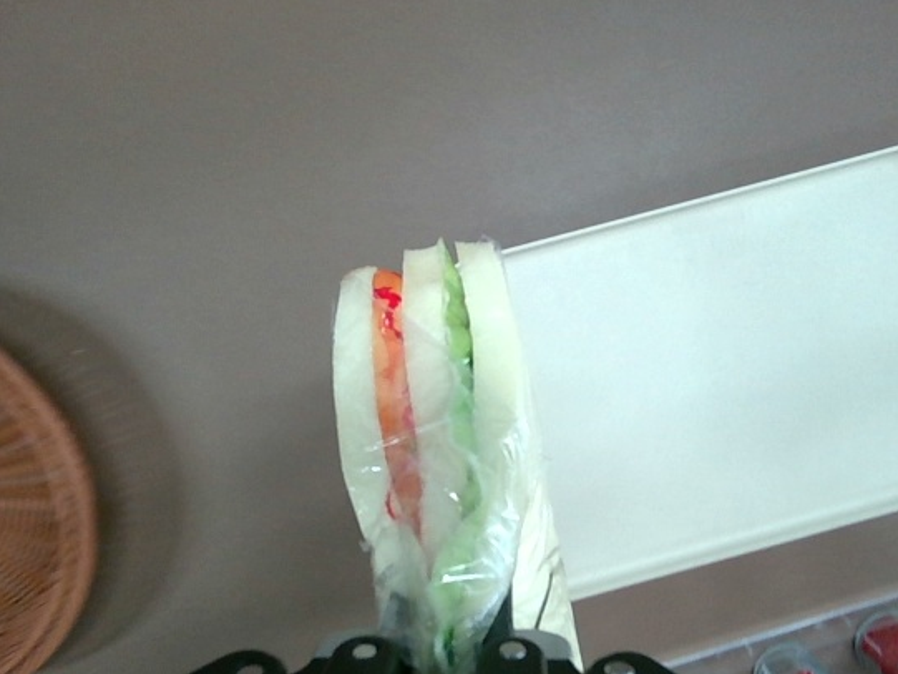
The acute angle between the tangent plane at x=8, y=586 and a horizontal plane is 9°.
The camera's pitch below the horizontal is 85°.
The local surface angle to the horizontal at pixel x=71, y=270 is 0°.
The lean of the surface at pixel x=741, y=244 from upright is 89°.
